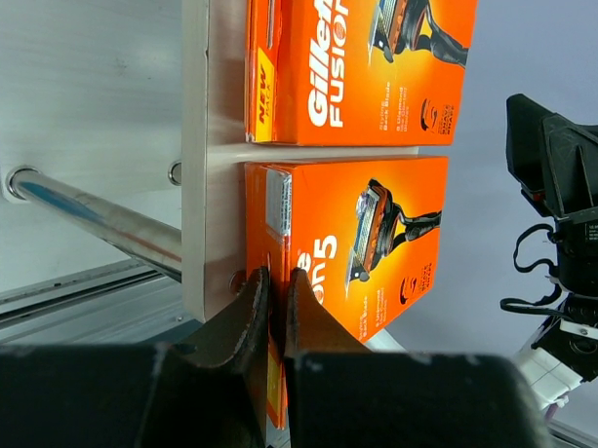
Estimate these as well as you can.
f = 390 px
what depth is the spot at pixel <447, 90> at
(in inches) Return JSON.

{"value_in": 9.5}

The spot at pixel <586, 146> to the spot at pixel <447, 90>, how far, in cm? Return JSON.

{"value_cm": 13.6}

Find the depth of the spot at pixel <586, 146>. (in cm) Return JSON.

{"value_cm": 28.9}

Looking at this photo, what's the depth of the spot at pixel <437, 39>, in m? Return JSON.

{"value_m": 0.217}

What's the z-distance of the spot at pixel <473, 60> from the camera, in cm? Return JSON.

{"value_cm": 70.2}

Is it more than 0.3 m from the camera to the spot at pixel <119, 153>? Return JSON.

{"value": true}

